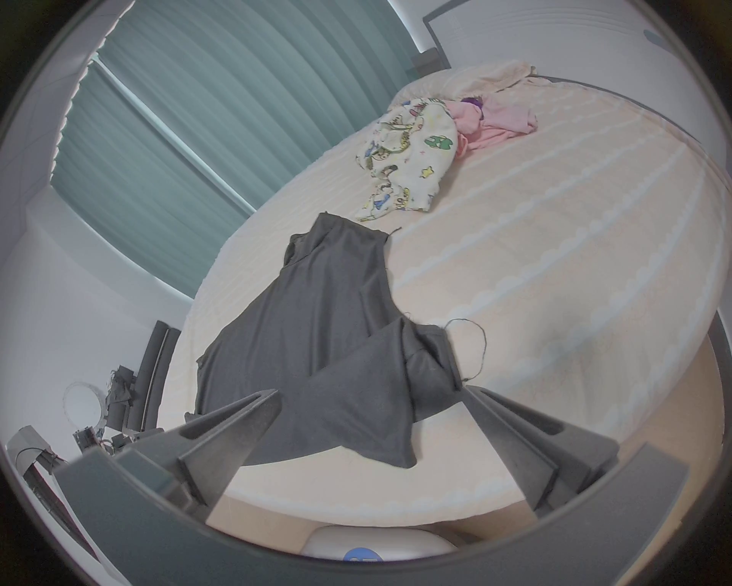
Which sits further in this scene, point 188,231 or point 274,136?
point 188,231

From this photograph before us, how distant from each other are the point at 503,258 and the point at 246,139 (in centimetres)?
174.0

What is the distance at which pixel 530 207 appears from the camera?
191 mm

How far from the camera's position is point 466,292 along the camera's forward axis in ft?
0.630

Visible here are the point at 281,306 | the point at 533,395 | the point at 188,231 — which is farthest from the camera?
the point at 188,231

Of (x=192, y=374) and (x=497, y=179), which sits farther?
(x=192, y=374)

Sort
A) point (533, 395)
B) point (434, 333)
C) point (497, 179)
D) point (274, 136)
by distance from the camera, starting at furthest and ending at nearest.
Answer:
1. point (274, 136)
2. point (497, 179)
3. point (434, 333)
4. point (533, 395)

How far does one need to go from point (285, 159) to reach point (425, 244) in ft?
5.113

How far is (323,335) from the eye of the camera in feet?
0.861

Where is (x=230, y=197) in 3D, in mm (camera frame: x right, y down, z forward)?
(-1129, -806, 1364)

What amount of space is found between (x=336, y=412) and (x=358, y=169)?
2.032ft

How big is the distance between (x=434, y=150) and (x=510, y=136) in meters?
0.193

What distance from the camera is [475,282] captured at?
0.191 metres

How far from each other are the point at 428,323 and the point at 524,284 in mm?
104

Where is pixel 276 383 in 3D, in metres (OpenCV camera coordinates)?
(-0.131, 0.133, 0.263)

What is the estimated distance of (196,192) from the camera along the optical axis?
1232 millimetres

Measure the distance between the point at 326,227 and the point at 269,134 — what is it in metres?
1.406

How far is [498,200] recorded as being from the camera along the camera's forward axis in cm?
22.3

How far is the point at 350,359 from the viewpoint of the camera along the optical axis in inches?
7.96

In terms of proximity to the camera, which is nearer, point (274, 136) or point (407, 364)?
point (407, 364)

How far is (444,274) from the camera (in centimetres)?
21.8

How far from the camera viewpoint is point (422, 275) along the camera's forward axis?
0.767 feet

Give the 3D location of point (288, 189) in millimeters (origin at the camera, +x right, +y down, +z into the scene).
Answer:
(-425, -571, 979)
